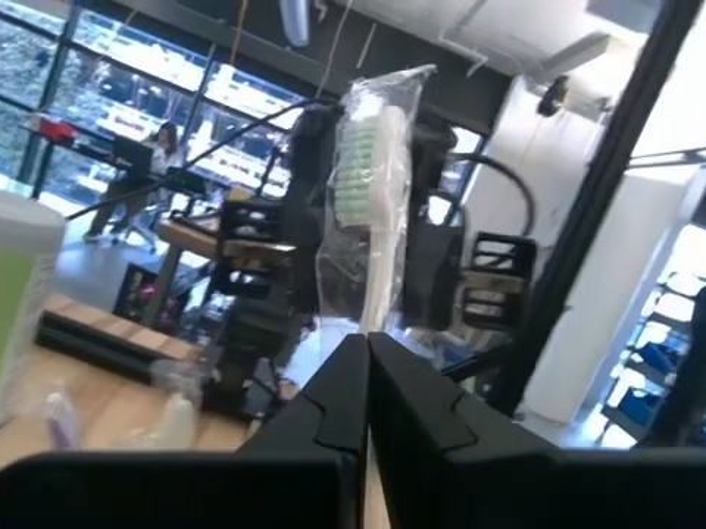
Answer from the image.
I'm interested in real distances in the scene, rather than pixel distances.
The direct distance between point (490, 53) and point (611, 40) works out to 0.99 meters.
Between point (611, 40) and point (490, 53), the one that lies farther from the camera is point (490, 53).
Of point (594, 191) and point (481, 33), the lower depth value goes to point (594, 191).
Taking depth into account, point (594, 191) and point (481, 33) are 3.76 meters apart.
